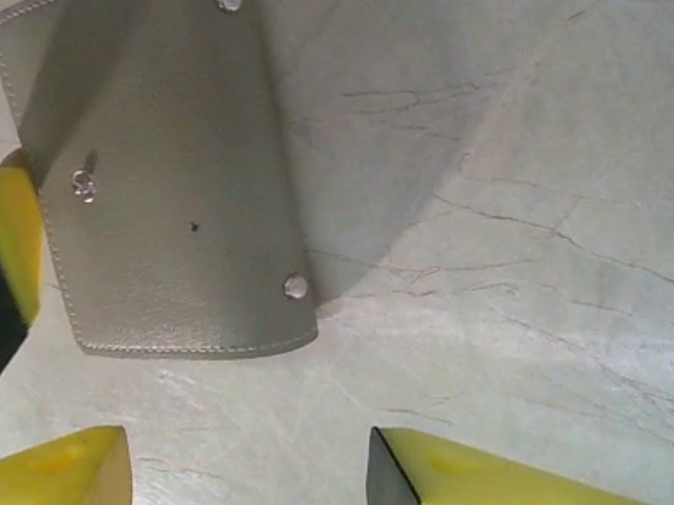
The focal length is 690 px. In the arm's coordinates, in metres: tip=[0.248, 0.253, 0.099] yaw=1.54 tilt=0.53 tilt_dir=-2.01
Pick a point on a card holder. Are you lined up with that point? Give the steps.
Card holder: at (136, 79)
Spot straight below the gripper: (419, 264)
Gap right in the image ≈ -0.071 m
Gap up in the image ≈ 0.044 m
Image right, in the arm's axes = (cos(yaw), sin(yaw)) = (cos(1.54), sin(1.54)) = (0.031, 1.000)
Image up, in the arm's axes = (-sin(yaw), cos(yaw)) = (-1.000, 0.031)
Move = gap right · image right + gap up · image up = -0.071 · (0.031, 1.000) + 0.044 · (-1.000, 0.031) = (-0.046, -0.070) m
New position = tip + move = (0.248, 0.253) + (-0.046, -0.070) = (0.202, 0.183) m
Length of the move = √((-0.046)² + (-0.070)²) = 0.084 m
Lined up (within 0.02 m)? 0.084 ≥ 0.02, so no
